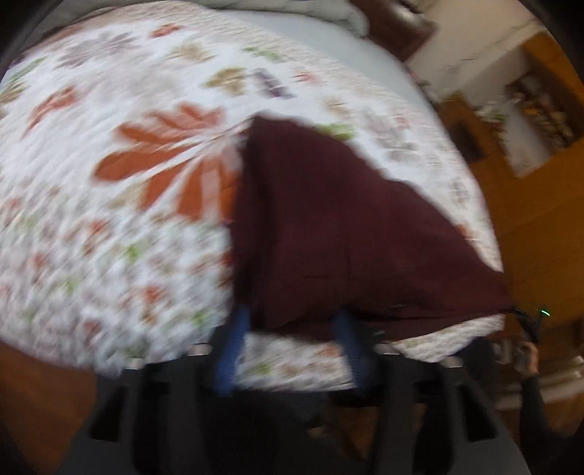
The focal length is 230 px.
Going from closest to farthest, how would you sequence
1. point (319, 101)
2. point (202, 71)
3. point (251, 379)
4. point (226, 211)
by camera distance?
point (251, 379) → point (226, 211) → point (202, 71) → point (319, 101)

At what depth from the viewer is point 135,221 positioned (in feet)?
0.466

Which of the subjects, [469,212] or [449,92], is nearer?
[469,212]

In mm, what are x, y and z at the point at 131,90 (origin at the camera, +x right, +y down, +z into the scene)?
(-194, -193, 167)

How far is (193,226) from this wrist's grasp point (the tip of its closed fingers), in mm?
101

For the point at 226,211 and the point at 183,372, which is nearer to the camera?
the point at 183,372

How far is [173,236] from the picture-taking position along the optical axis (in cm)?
15.6

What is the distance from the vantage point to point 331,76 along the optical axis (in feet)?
1.513

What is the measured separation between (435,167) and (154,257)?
0.651m

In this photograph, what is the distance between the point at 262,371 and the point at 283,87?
426mm

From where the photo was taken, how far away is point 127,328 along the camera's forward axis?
12.6 cm

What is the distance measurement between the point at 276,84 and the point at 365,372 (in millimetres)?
424

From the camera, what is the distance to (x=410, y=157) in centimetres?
43.2

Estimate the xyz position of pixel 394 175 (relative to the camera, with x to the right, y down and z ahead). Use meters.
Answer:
(0.187, -0.132, 0.361)

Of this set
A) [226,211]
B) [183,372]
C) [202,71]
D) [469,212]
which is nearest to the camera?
[183,372]

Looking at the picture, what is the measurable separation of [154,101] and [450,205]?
0.629 m

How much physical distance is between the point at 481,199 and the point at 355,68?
2.439 feet

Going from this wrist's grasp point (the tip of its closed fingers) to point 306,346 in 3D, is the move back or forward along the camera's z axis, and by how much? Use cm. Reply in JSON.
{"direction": "forward", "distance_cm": 6.1}

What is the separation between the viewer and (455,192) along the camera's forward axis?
1.693 feet

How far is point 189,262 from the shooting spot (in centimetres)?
15.9

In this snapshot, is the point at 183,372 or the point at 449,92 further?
the point at 449,92

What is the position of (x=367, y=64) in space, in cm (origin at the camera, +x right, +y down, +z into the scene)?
(34.2, -82.7, 71.0)

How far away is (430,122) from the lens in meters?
0.744

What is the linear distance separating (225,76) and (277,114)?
10.8 cm

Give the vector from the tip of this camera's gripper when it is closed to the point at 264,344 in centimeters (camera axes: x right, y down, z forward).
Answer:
(-2.2, 4.4, 4.3)

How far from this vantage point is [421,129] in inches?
23.38

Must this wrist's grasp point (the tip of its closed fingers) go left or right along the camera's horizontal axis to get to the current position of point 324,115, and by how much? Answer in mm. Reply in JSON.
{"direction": "right", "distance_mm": 60}
